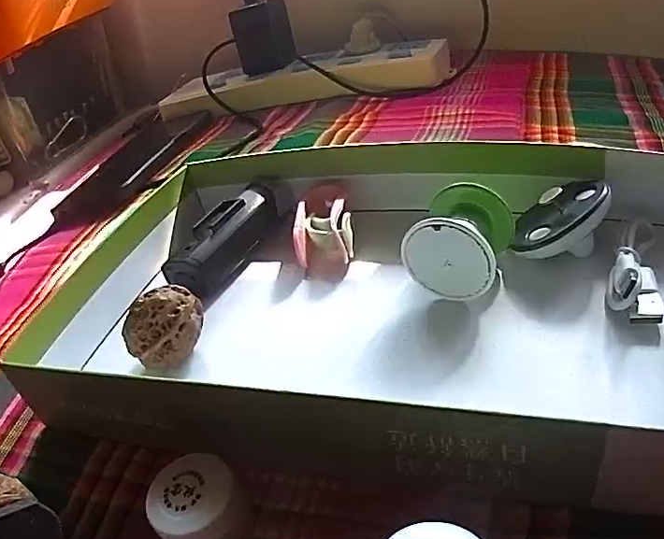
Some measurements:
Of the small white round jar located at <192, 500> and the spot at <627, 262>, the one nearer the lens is the small white round jar located at <192, 500>.
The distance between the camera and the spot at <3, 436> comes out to 21.6 cm.
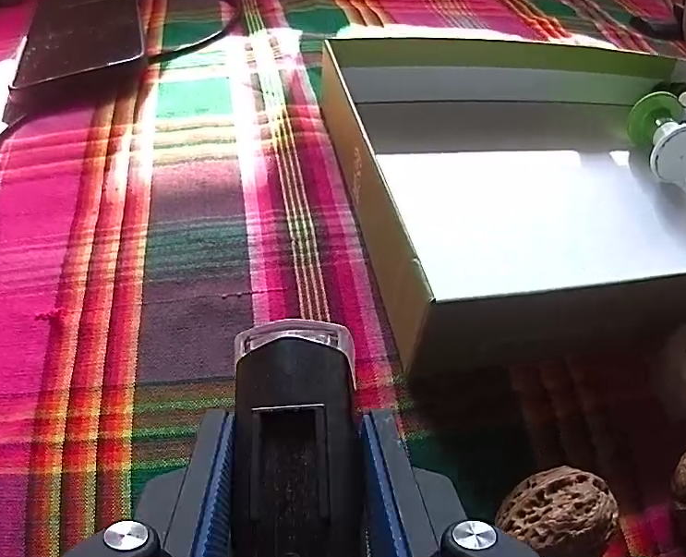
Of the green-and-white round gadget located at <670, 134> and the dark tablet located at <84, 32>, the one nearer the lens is the green-and-white round gadget.
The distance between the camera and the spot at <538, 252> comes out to 20.5 cm.
